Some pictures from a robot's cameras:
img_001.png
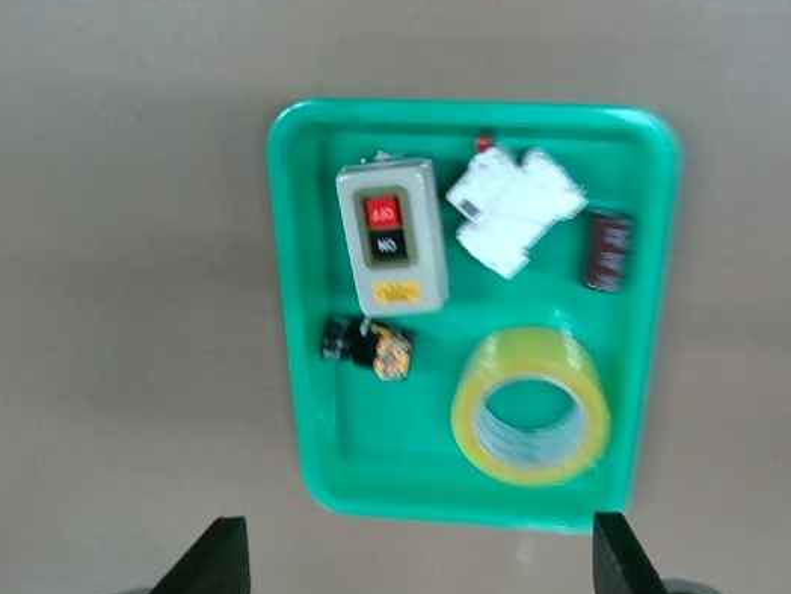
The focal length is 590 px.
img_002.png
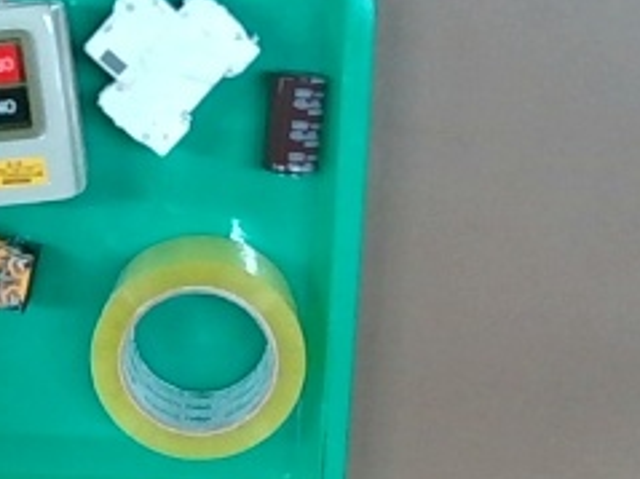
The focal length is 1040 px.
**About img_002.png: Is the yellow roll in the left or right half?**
Left

